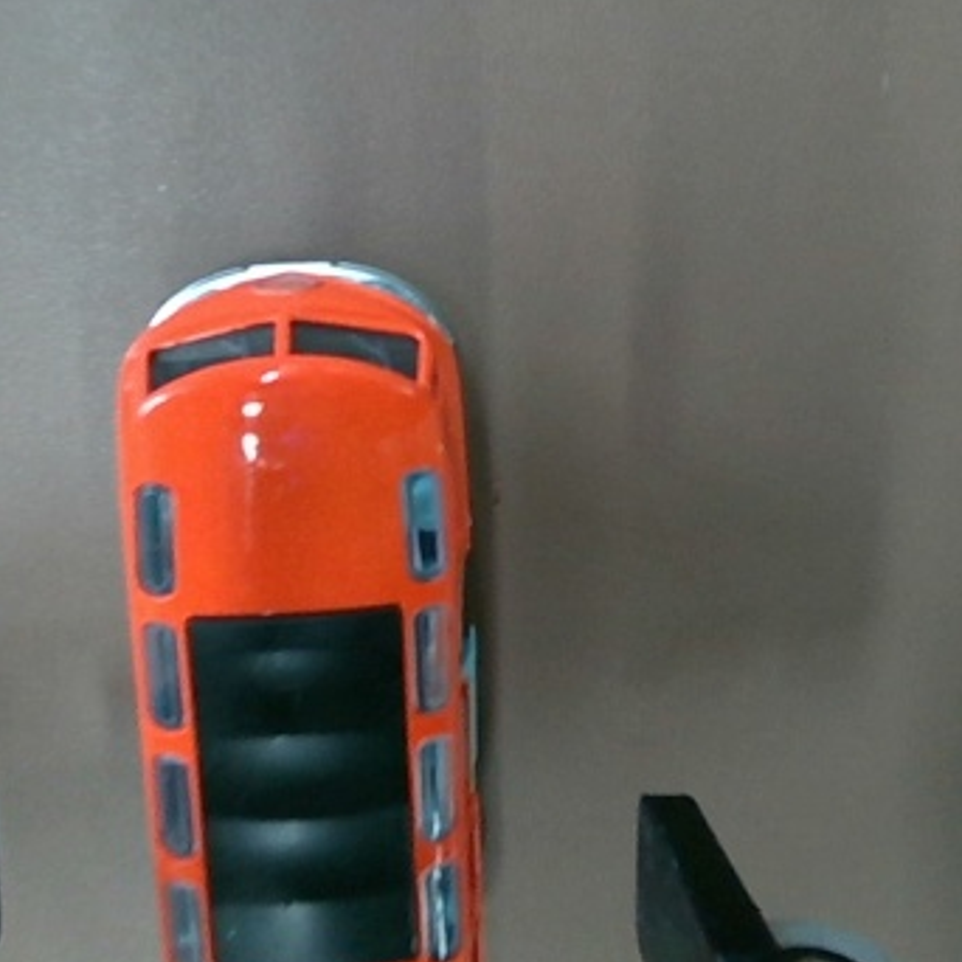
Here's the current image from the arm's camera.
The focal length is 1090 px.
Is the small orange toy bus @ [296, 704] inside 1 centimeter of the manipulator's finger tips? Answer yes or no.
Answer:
no
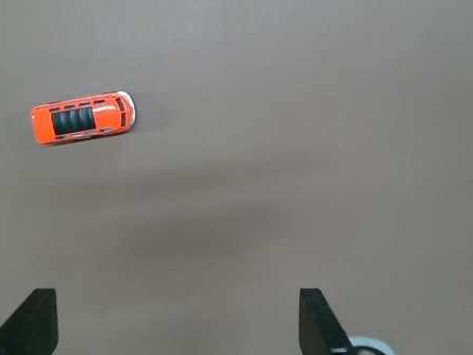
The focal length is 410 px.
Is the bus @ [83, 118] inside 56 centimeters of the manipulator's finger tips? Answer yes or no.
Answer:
yes
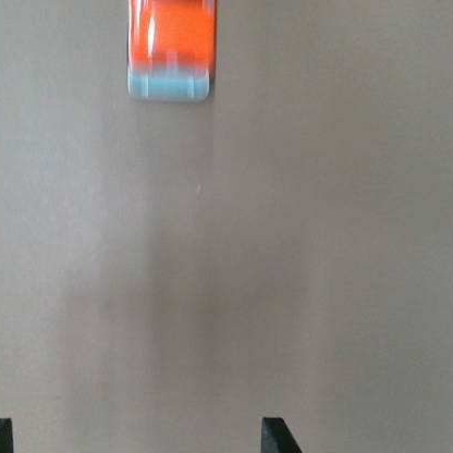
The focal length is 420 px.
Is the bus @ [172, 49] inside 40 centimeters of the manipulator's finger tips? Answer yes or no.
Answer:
yes
